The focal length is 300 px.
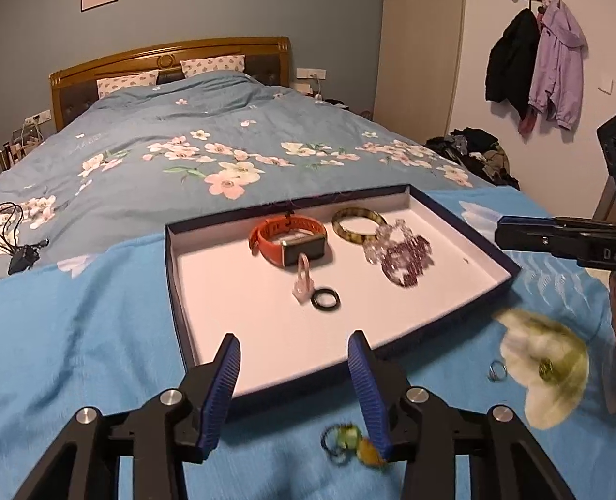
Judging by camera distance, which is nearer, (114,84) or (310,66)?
(114,84)

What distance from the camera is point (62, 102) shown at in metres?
1.379

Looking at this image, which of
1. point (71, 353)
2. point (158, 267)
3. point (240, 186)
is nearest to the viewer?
point (71, 353)

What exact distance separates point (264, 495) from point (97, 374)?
137 mm

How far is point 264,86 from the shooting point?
68.71 inches

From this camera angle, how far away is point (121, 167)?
533 mm

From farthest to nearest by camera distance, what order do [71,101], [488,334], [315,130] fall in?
[71,101], [315,130], [488,334]

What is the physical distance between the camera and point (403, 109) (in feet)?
7.141

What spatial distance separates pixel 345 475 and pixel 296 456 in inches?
1.16

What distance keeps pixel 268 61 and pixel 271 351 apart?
223.2cm

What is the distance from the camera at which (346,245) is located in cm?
29.8

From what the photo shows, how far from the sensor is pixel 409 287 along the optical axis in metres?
0.255

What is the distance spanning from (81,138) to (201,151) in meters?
0.731

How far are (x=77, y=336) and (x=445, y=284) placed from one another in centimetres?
32.4

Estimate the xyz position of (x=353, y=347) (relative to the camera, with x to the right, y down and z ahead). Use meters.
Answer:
(0.018, 0.037, 0.110)

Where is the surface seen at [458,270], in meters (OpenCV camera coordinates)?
(0.155, 0.020, 0.281)

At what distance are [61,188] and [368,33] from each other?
255.4 cm

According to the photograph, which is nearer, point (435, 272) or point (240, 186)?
point (435, 272)

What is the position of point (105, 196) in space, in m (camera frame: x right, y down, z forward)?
(-0.370, -0.104, 0.450)

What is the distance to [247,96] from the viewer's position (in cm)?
153.2

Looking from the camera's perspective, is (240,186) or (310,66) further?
(310,66)

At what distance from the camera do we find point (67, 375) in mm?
146

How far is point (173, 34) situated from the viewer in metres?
1.548
